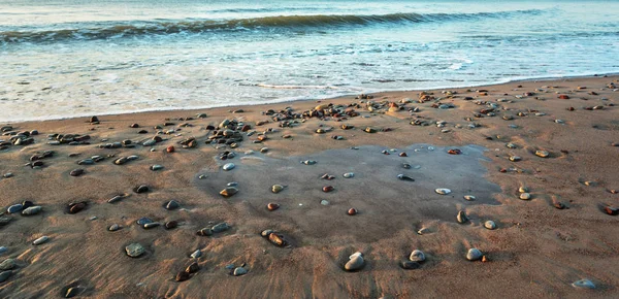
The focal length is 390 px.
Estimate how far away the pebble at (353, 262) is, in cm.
228.5
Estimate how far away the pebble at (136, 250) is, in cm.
242.7
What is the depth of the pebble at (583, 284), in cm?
207.6
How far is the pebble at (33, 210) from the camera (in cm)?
286.7
